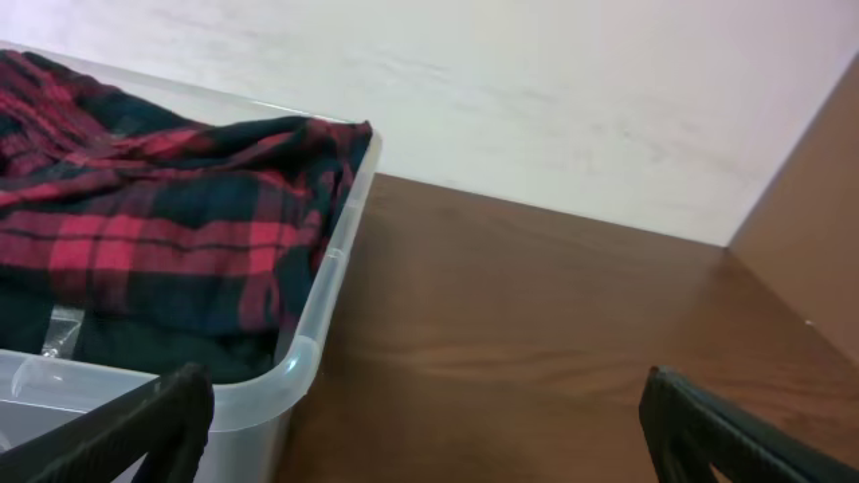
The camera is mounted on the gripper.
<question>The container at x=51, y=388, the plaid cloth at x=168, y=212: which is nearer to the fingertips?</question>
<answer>The nearer one: the container.</answer>
